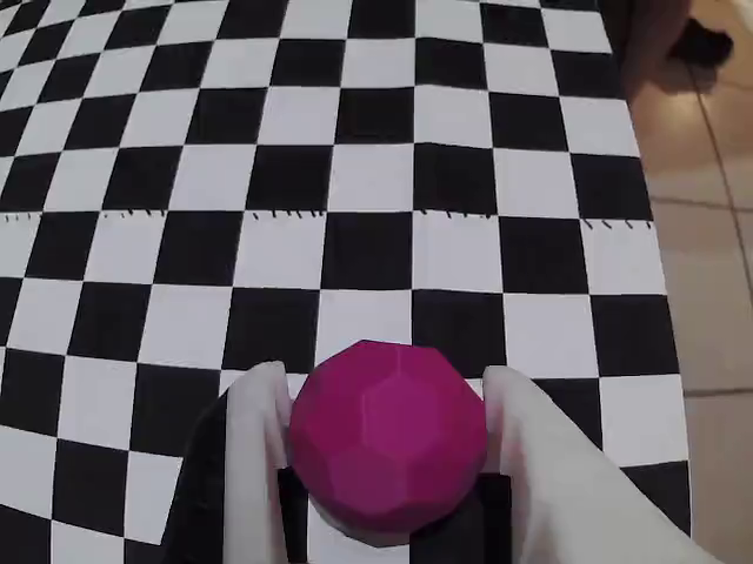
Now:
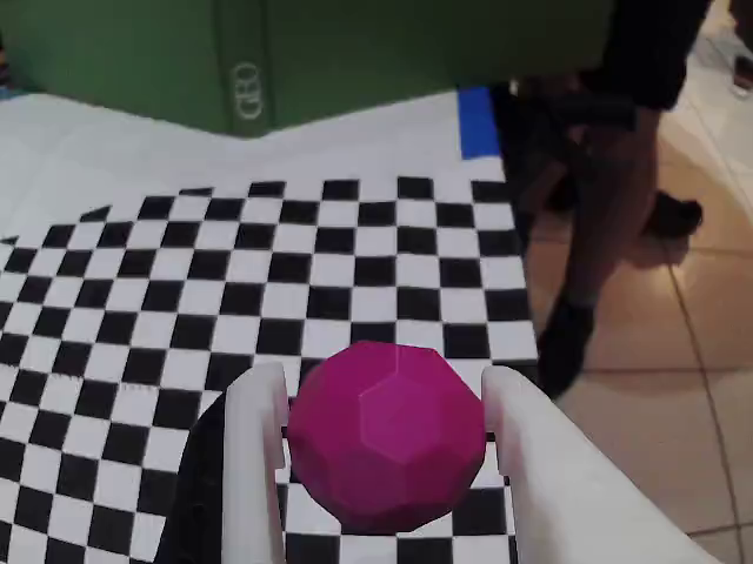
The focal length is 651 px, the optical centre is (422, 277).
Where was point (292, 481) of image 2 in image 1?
[226, 365]
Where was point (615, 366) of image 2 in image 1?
hidden
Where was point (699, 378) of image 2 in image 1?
[731, 222]
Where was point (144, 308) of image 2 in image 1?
[40, 99]
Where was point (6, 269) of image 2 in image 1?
out of view
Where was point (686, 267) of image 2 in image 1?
[715, 99]
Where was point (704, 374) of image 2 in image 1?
[734, 215]
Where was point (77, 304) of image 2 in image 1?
out of view
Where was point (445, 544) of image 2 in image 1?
[495, 489]
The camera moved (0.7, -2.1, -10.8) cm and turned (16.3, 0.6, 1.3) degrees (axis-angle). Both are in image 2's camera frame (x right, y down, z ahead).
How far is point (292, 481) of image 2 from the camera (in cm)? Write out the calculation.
Same point in image 1: (226, 365)
Lens distortion: too large to triangulate
Depth ≈ 22.7 cm
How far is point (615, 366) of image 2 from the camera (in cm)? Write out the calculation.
Same point in image 1: hidden, so can't triangulate
Depth ≈ 122.7 cm
